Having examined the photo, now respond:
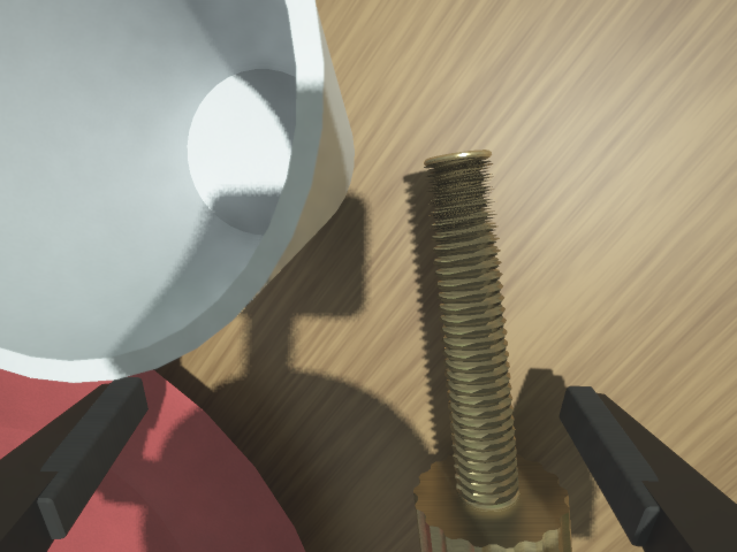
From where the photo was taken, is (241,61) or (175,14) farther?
(241,61)

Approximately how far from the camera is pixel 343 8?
117mm

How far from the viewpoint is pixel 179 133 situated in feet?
0.40

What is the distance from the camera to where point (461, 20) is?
11.3 cm

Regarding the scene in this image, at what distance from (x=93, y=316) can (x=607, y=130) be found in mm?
121

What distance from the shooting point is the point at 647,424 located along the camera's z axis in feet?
0.40

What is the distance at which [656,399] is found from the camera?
122 millimetres

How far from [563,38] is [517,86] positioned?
0.01 meters

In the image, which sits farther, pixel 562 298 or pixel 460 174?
pixel 562 298

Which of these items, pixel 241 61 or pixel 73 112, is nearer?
pixel 73 112

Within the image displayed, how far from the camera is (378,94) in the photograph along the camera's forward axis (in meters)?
0.12

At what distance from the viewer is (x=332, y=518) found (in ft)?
0.47

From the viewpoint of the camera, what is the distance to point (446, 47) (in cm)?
11.5

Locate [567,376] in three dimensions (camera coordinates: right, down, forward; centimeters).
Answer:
(5.6, 2.8, 12.4)

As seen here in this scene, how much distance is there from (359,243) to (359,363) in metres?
0.04

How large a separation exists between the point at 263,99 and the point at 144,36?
3.2 centimetres

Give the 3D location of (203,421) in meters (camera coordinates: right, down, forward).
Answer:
(-0.047, 0.041, 0.125)
